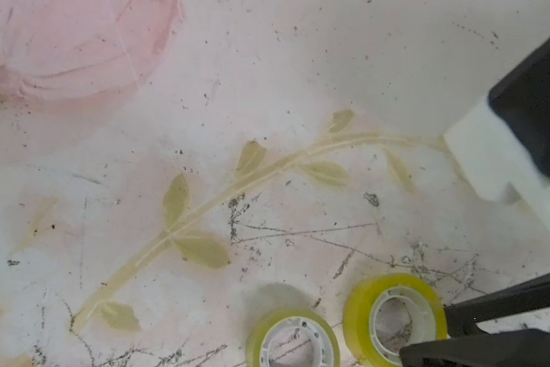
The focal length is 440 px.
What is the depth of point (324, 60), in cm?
25.7
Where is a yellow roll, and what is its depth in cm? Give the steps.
Location: (289, 323)
Edges: (247, 360), (338, 360)
Apparent size = 338 - 247 = 91 px
Real size ~ 4.3 cm
Distance = focal length * real size / apparent size = 440 * 4.3 / 91 = 20.8 cm
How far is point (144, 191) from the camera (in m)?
0.225
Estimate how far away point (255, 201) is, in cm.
23.4
